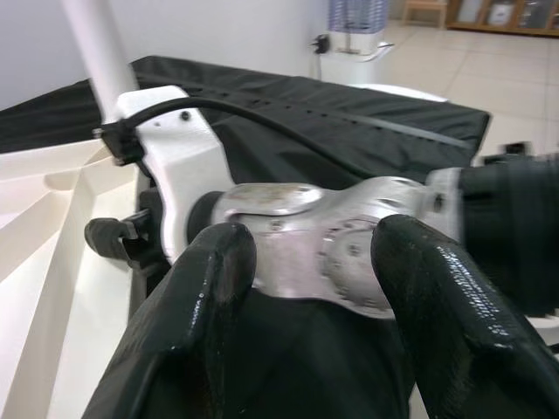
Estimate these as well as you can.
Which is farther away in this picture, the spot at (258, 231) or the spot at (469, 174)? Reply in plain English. The spot at (258, 231) is the farther one.
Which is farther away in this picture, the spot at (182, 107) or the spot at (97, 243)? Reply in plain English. The spot at (97, 243) is the farther one.
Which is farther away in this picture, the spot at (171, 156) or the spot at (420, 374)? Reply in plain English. The spot at (171, 156) is the farther one.
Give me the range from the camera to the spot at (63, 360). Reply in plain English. Approximately 20.5 cm.
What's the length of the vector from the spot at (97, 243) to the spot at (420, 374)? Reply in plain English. Somewhere around 23.3 cm.
